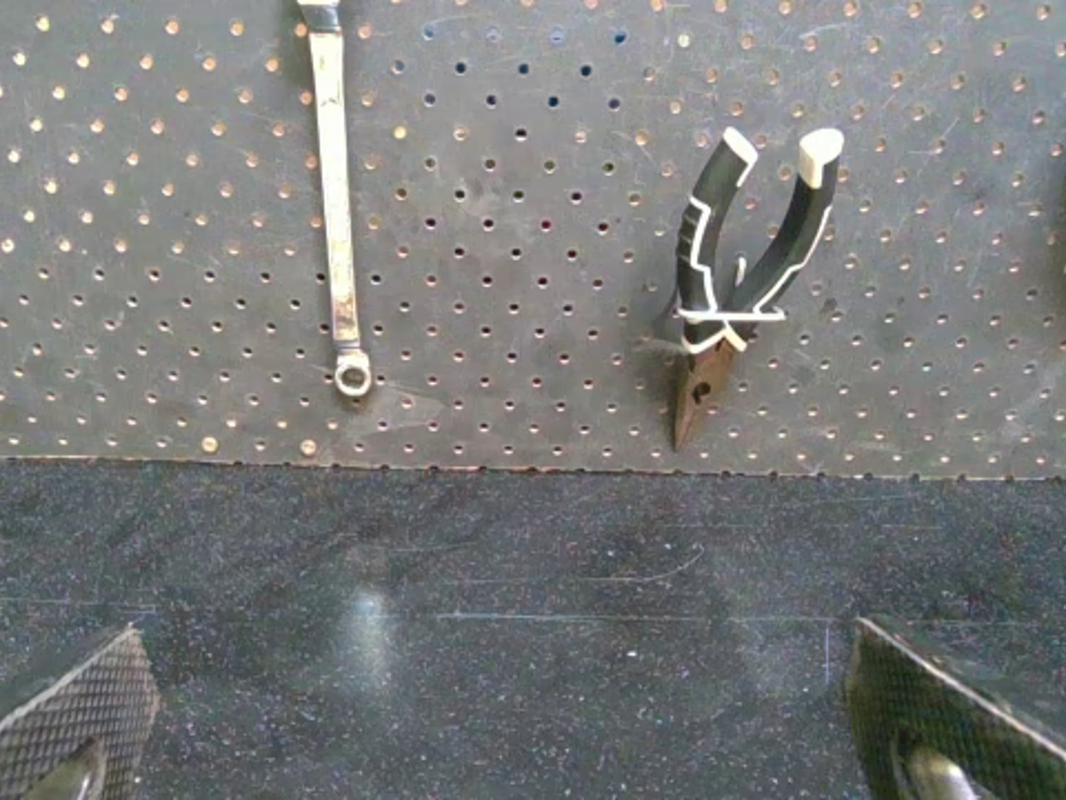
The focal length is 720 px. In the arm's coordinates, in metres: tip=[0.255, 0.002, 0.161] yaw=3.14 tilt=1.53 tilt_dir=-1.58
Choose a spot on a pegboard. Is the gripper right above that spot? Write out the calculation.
Pegboard: pixel (49, 223)
Going straight down, the gripper lands: below the picture
Error right in the picture ≈ -0.211 m
Error up in the picture ≈ 0.246 m
Picture right, in the arm's axes = (cos(yaw), sin(yaw)) = (cos(3.14), sin(3.14)) = (-1.000, 0.002)
Picture up, in the arm's axes = (-sin(yaw), cos(yaw)) = (-0.002, -1.000)
Move = error right × picture right + error up × picture up = -0.211 × (-1.000, 0.002) + 0.246 × (-0.002, -1.000) = (0.211, -0.246) m
Goal = tip + move = (0.255, 0.002) + (0.211, -0.246) = (0.466, -0.244) m
Length of the move = √(0.211² + (-0.246)²) = 0.324 m
Lined up (within 0.02 m)? 0.324 ≥ 0.02, so no
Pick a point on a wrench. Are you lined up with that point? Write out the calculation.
Wrench: pixel (332, 201)
Going straight down, the gripper lands: below the picture
Error right in the picture ≈ -0.081 m
Error up in the picture ≈ 0.249 m
Picture right, in the arm's axes = (cos(yaw), sin(yaw)) = (cos(3.14), sin(3.14)) = (-1.000, 0.002)
Picture up, in the arm's axes = (-sin(yaw), cos(yaw)) = (-0.002, -1.000)
Move = error right × picture right + error up × picture up = -0.081 × (-1.000, 0.002) + 0.249 × (-0.002, -1.000) = (0.081, -0.249) m
Goal = tip + move = (0.255, 0.002) + (0.081, -0.249) = (0.336, -0.247) m
Length of the move = √(0.081² + (-0.249)²) = 0.262 m
Lined up (within 0.02 m)? 0.262 ≥ 0.02, so no
